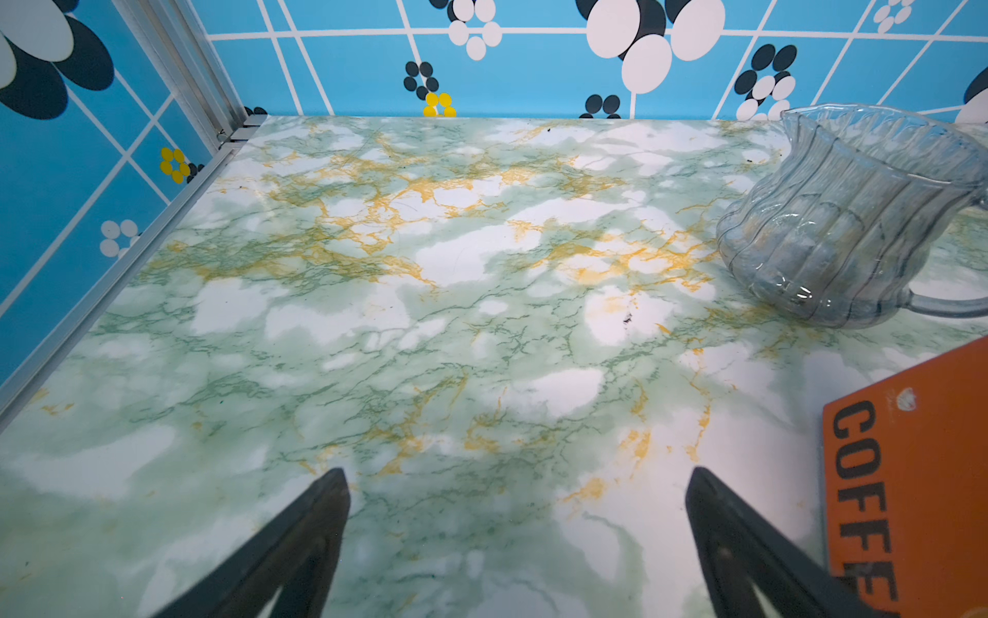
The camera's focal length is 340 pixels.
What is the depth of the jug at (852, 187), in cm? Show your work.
Real size ≈ 12.3 cm
Edge pixels: (852, 105), (852, 327)
Size in the image = 327 - 105 = 222 px
Distance from the camera = focal length * real size / size in the image = 340 * 12.3 / 222 = 18.8 cm
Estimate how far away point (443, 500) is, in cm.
15.4
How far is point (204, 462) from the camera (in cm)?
16.0
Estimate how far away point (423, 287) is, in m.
0.230
